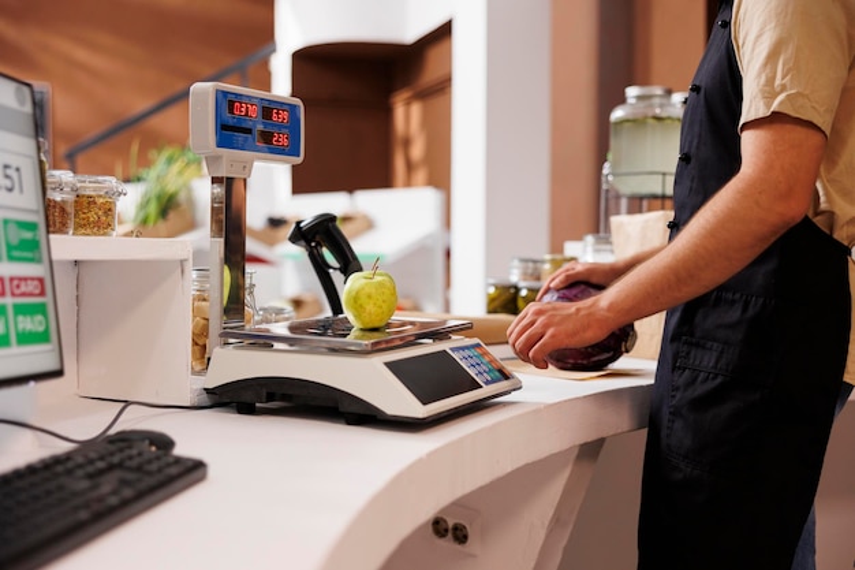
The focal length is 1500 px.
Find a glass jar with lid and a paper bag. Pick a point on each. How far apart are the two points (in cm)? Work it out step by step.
Glass jar with lid: pixel (645, 141), depth ≈ 339.0 cm
Paper bag: pixel (630, 245), depth ≈ 273.8 cm
Offset in the image plane ≈ 28.1 cm
Depth offset = 339.0 - 273.8 = 65.2 cm
Straight-line distance = √(offset in the image plane² + depth offset²) = √(28.1² + 65.2²) = 71.0 cm
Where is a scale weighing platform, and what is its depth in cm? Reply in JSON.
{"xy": [327, 342], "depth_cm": 199.1}
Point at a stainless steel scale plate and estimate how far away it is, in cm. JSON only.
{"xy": [346, 332], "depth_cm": 208.4}
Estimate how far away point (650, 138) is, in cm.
338.3
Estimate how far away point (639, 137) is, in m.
3.41
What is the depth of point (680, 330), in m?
2.20
